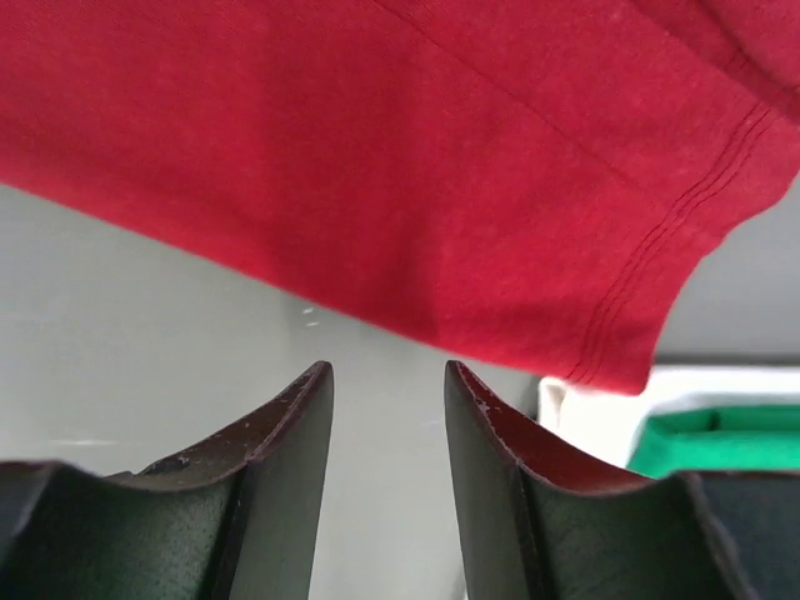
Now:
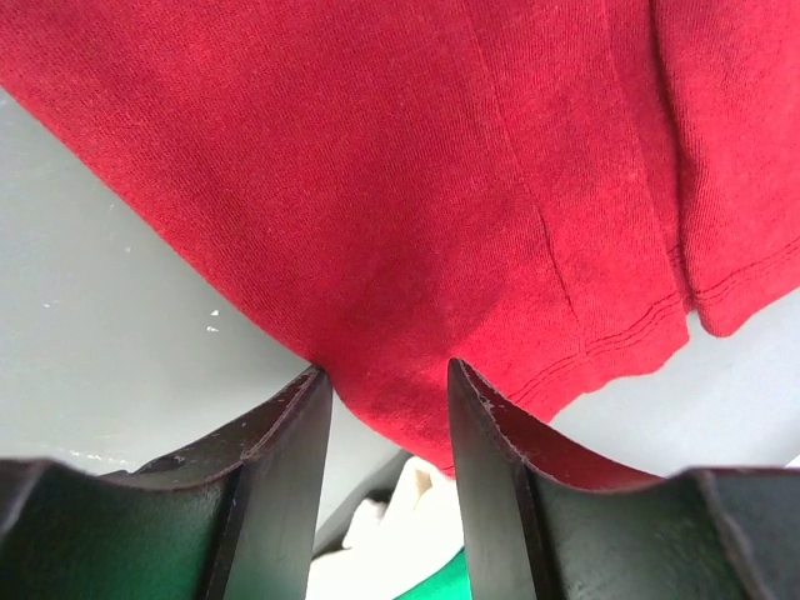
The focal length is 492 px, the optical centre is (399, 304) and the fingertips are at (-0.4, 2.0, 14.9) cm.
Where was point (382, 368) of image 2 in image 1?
[462, 306]
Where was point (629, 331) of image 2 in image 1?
[715, 171]
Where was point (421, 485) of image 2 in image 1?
[558, 398]
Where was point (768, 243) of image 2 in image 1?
out of view
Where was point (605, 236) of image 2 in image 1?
[625, 89]
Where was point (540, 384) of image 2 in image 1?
[640, 265]
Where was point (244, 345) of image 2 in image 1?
[342, 328]
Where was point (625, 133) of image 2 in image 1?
out of view
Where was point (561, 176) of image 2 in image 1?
[533, 60]
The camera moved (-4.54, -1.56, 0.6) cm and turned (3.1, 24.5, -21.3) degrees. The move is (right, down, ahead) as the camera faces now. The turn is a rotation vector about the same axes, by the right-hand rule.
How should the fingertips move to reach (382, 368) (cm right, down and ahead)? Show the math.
Same point in image 1: (462, 306)
Lens distortion: small
With the camera's turn undone = (462, 306) rotated by (-3.1, -24.5, 21.3) degrees = (241, 316)
Shift in x = 241 − 382 = -141 px
Pixels from centre = 241 − 399 = -158 px
Depth = (focal length × move right − pixels from centre × move ahead) ÷ shift = (492 × (-4.54) − (-158) × 0.6) ÷ (-141) = (-2233.68 − (-94.8)) ÷ (-141) = -2138.88 ÷ (-141) = 15.2 cm
Right of the camera = (x − centre x) × depth ÷ focal length = (382 − 399) × 15.2 ÷ 492 = -0.5 cm
Down from the camera = (y − centre y) × depth ÷ focal length = (368 − 304) × 15.2 ÷ 492 = 2.0 cm
From the fingertips = (right, down, depth) − fingertips = (-0.5, 2.0, 15.2) − (-0.4, 2.0, 14.9) = (-0.1, 0.0, 0.3) cm
Between the fingers? yes
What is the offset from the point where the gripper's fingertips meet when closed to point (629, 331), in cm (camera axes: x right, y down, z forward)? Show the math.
Same point in image 1: (715, 171)
Lens distortion: small
With the camera's turn undone = (715, 171) rotated by (-3.1, -24.5, 21.3) degrees = (489, 286)
Shift in x = 489 − 629 = -140 px
Pixels from centre = 489 − 399 = 90 px
Depth = (focal length × move right − pixels from centre × move ahead) ÷ shift = (492 × (-4.54) − 90 × 0.6) ÷ (-140) = (-2233.68 − 54) ÷ (-140) = -2287.68 ÷ (-140) = 16.3 cm
Right of the camera = (x − centre x) × depth ÷ focal length = (629 − 399) × 16.3 ÷ 492 = 7.6 cm
Down from the camera = (y − centre y) × depth ÷ focal length = (331 − 304) × 16.3 ÷ 492 = 0.9 cm
From the fingertips = (right, down, depth) − fingertips = (7.6, 0.9, 16.3) − (-0.4, 2.0, 14.9) = (8.0, -1.1, 1.4) cm
Between the fingers? no
